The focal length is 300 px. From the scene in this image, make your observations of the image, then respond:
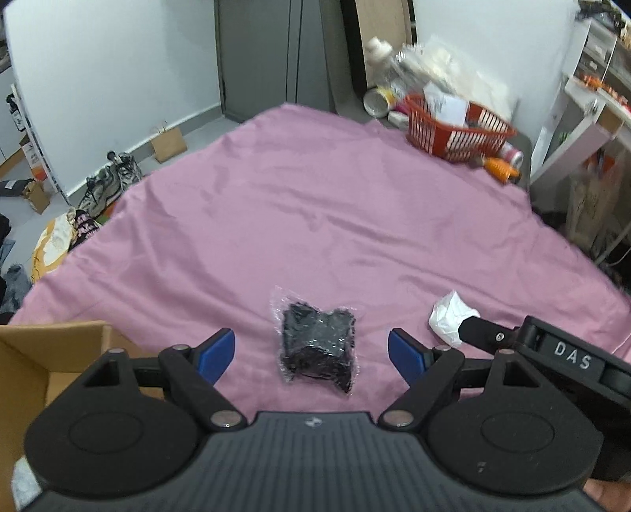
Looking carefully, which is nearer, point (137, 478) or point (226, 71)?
point (137, 478)

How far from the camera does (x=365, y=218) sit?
0.311 metres

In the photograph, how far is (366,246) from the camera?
29.0 centimetres

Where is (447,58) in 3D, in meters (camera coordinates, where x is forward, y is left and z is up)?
(0.560, -0.348, 0.528)

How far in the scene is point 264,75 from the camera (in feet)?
3.404

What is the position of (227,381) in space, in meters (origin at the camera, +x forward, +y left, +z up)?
(0.209, 0.066, -0.092)

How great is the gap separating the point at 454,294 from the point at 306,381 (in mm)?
145

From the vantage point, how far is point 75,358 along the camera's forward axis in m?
0.173

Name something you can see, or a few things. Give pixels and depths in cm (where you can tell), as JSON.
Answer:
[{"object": "pink bedsheet", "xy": [316, 221], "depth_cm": 30.6}, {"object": "red basket", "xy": [458, 132], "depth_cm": 36.9}, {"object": "grey wardrobe", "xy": [272, 55], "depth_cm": 94.6}, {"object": "cardboard box", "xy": [51, 351]}]

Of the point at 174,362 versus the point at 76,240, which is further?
the point at 76,240

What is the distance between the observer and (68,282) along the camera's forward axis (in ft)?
0.779

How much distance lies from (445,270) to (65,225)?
3.259 ft

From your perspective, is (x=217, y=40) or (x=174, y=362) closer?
(x=174, y=362)

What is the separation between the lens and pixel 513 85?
53.7 cm

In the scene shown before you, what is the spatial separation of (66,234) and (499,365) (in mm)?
994

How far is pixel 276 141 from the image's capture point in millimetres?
390

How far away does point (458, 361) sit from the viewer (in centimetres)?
8.4

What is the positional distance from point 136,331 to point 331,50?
1.829 feet
